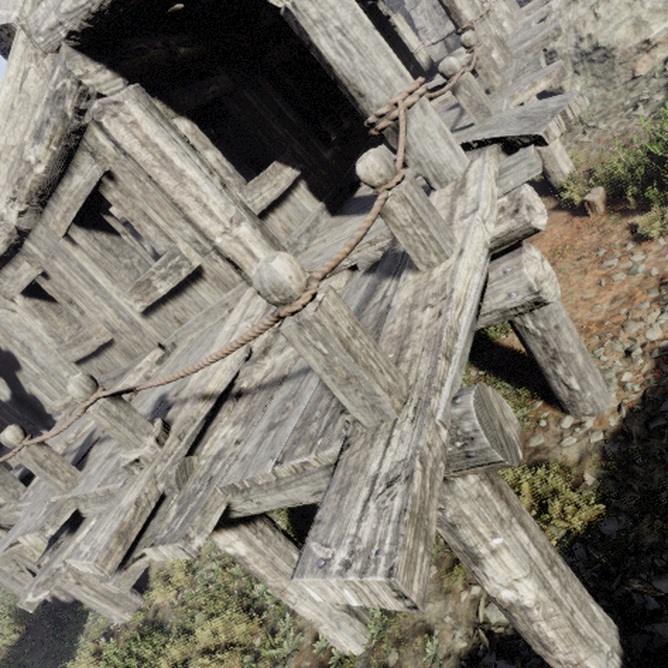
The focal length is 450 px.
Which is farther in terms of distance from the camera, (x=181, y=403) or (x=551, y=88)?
(x=551, y=88)

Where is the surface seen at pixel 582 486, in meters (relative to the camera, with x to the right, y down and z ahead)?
(2.07, 1.28, 3.73)

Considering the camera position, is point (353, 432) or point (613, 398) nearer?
point (353, 432)

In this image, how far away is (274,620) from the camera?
493 centimetres

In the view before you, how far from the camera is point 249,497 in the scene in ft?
8.42

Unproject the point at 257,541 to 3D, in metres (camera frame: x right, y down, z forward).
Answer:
(-0.62, 1.69, 3.58)

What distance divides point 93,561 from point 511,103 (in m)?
5.87

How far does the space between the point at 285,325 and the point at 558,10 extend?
11066mm

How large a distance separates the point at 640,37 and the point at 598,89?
102 cm

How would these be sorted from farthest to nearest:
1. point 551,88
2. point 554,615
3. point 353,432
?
point 551,88 → point 554,615 → point 353,432

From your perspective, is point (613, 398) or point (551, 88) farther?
point (551, 88)

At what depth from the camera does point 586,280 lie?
568 cm

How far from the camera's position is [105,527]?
9.42 feet

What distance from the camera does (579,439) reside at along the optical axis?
4.14 m

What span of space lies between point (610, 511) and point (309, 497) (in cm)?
265

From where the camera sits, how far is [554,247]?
6665mm

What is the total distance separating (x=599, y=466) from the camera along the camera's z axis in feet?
12.5

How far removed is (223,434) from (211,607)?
381 centimetres

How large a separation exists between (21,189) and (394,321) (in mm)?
4884

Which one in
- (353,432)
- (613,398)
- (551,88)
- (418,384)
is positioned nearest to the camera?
(418,384)

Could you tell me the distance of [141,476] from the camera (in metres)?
3.13

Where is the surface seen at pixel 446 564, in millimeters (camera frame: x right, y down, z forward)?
(1042, 2133, 4084)

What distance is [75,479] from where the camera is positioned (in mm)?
4170
